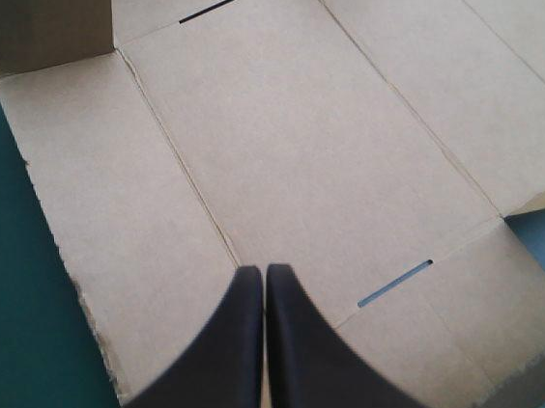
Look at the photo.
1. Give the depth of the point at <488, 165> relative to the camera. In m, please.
I'd say 0.340 metres.
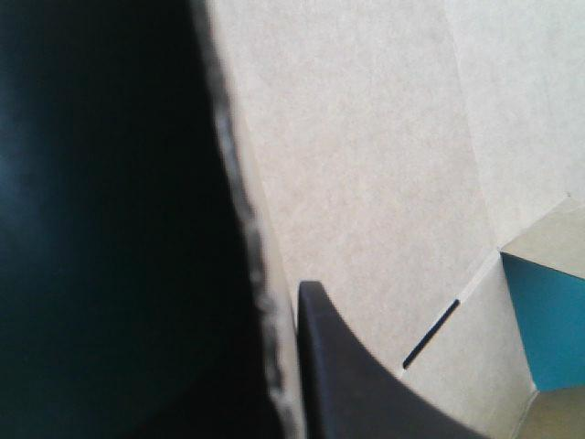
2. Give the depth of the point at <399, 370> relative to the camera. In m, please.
I'd say 0.242 metres.
